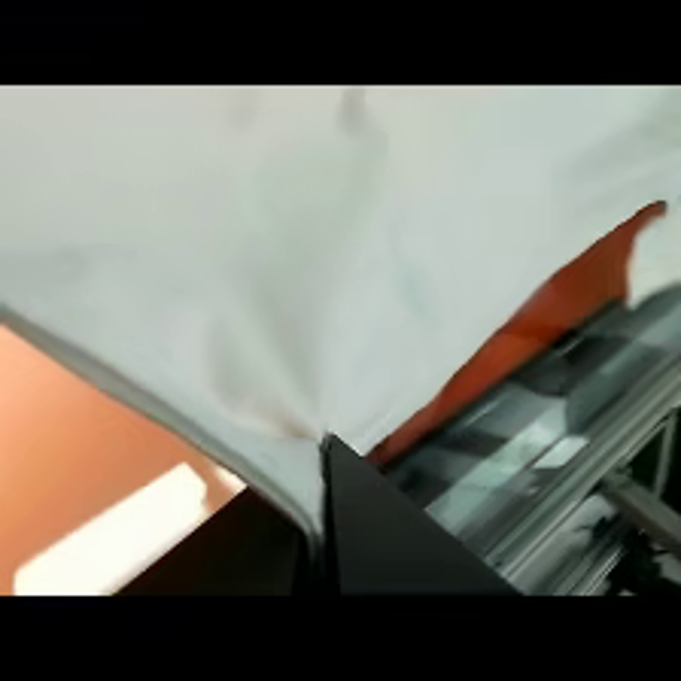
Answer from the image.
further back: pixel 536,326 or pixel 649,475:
Pixel 649,475
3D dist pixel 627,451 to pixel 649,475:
7cm
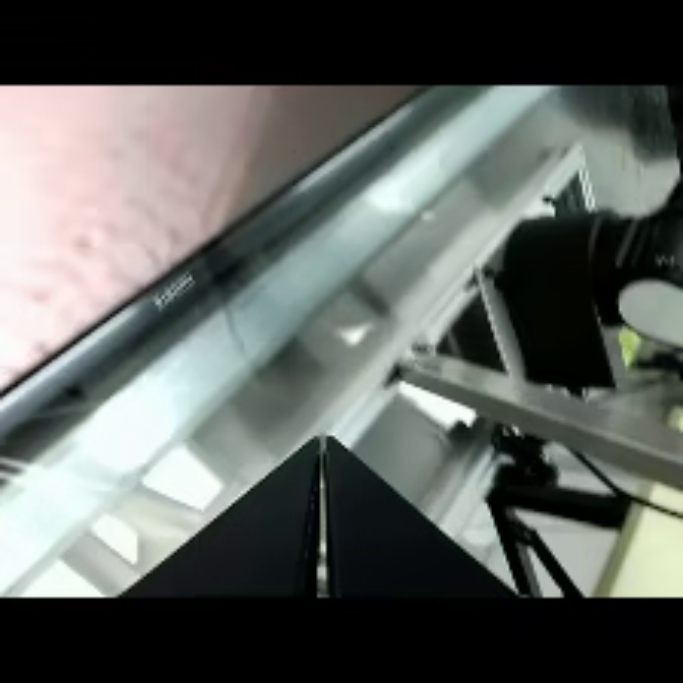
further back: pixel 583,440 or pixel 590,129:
Pixel 590,129
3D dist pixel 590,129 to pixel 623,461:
54cm
